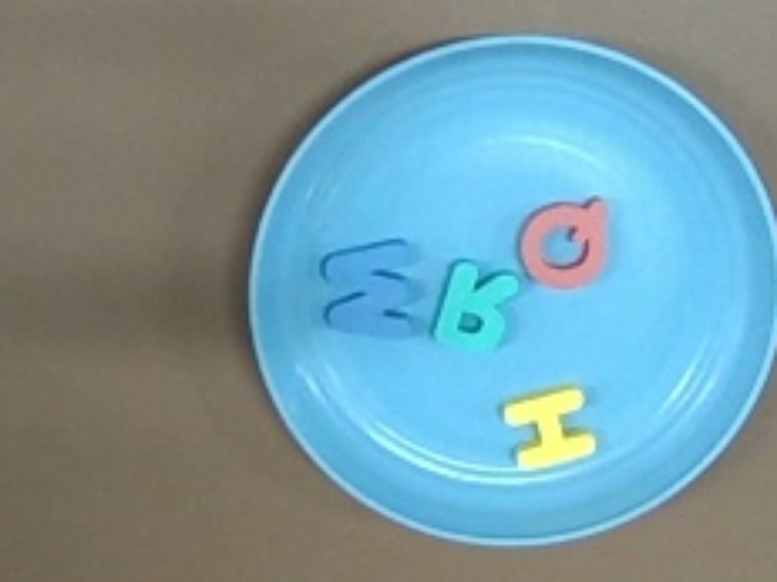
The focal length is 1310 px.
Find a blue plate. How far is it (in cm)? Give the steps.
Pixel: (516, 257)
Endpoints: (516, 38), (516, 543)
Span in pixels = 543 - 38 = 505 px
Actual span: about 19.4 cm
Depth = focal length * actual span / span in pixels = 1310 * 19.4 / 505 = 50.3 cm
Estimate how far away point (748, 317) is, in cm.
48.8
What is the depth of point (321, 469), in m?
0.528
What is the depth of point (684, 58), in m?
0.474
